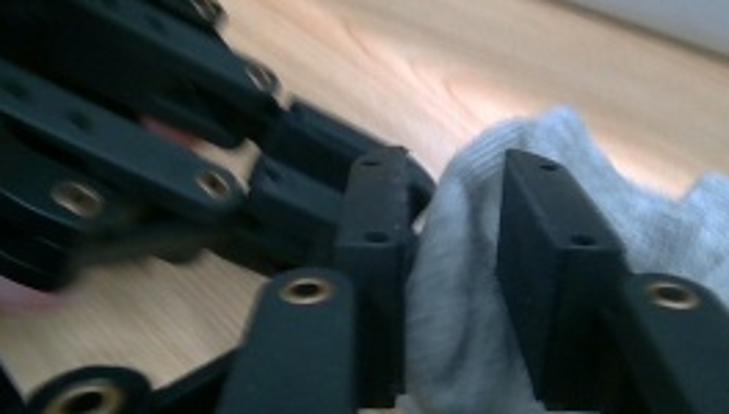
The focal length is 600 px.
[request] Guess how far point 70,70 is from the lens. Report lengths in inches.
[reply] 5.1 in.
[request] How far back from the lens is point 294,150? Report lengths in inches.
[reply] 4.9 in.
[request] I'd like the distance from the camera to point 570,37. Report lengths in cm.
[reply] 18.8 cm.
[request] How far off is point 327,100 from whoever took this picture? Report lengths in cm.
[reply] 18.7 cm.
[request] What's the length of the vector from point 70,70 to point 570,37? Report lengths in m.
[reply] 0.144 m.
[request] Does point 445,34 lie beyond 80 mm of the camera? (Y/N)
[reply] Y.
